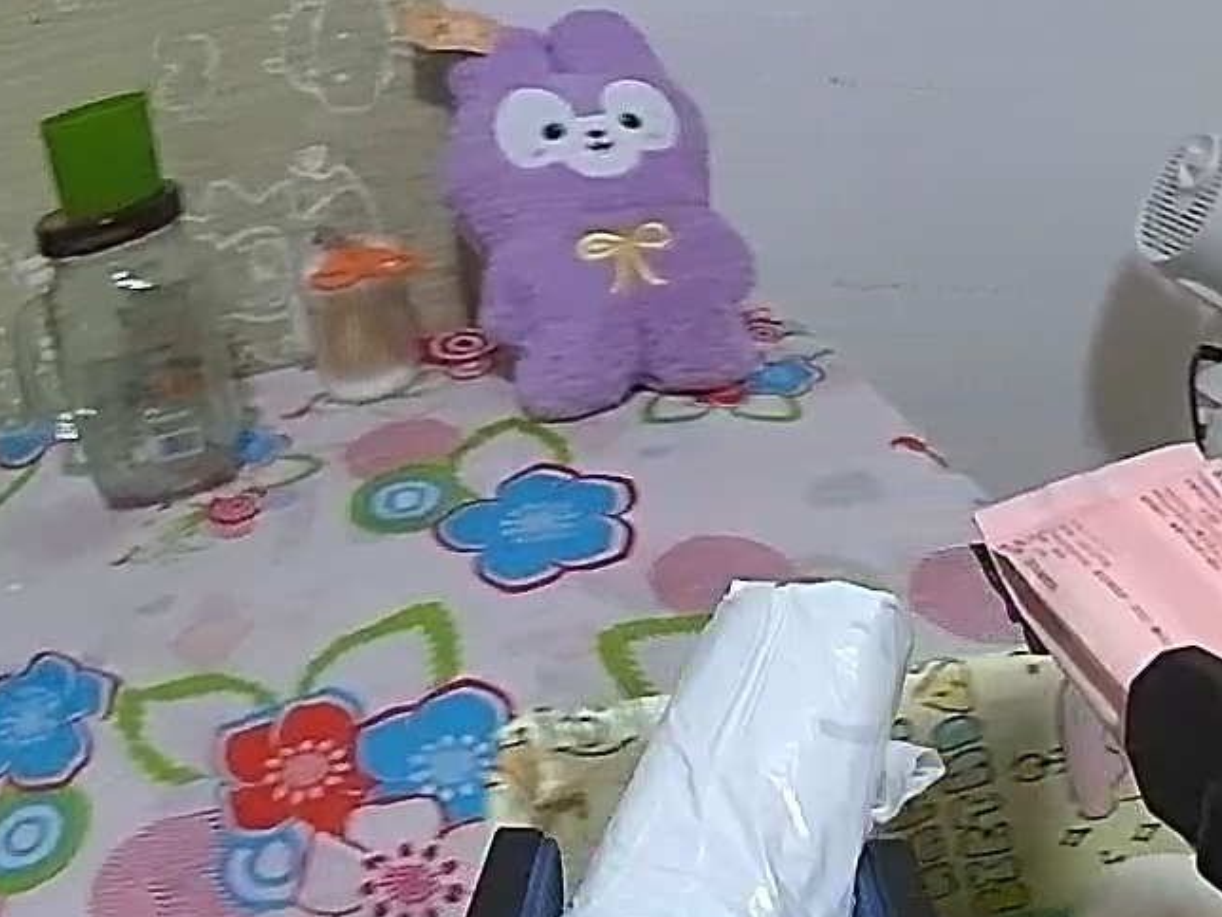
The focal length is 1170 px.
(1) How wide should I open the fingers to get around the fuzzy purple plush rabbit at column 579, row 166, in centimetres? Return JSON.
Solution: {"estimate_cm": 11.8}
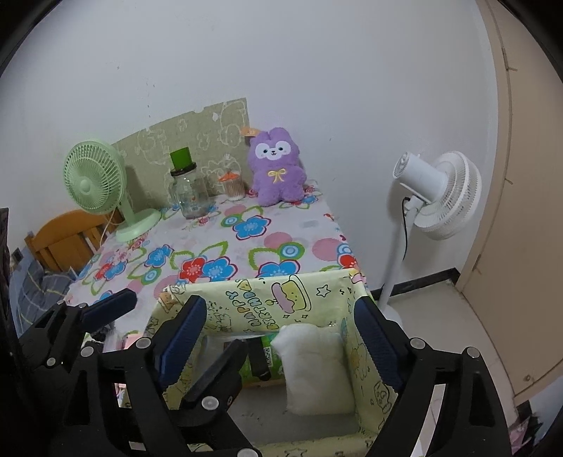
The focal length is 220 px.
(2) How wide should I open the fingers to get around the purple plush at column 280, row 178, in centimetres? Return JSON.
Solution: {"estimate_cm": 12.0}
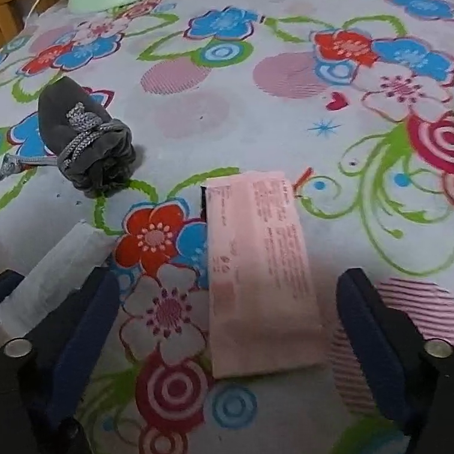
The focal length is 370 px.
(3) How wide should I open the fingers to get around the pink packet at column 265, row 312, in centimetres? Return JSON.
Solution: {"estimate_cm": 3.7}
